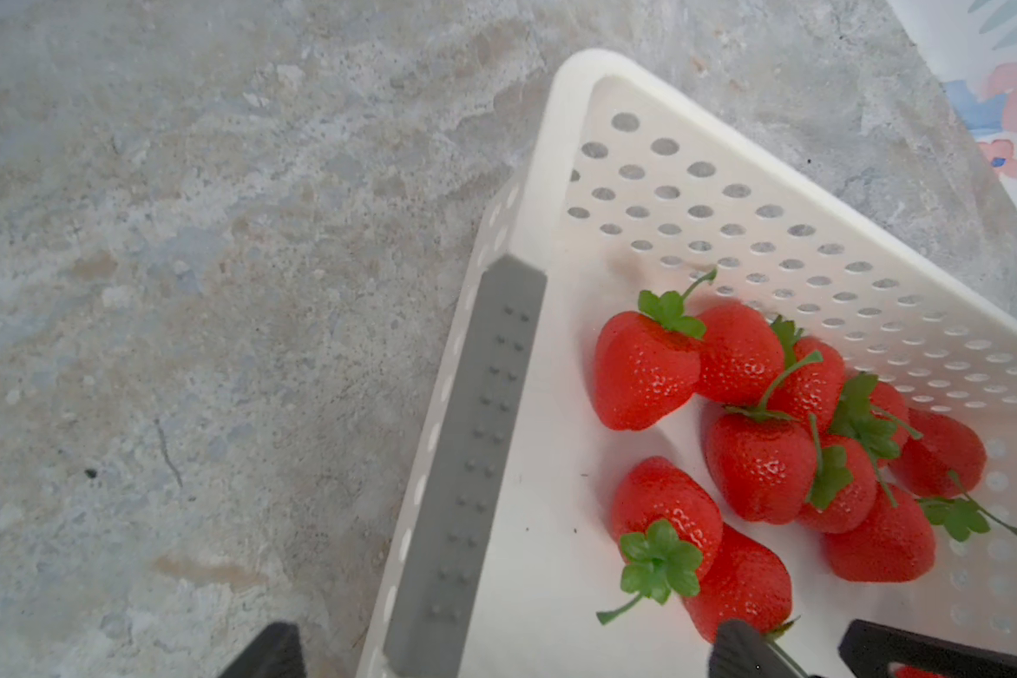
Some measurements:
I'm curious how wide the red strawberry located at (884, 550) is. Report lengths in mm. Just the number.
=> 41
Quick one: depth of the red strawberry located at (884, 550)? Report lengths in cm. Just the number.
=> 24
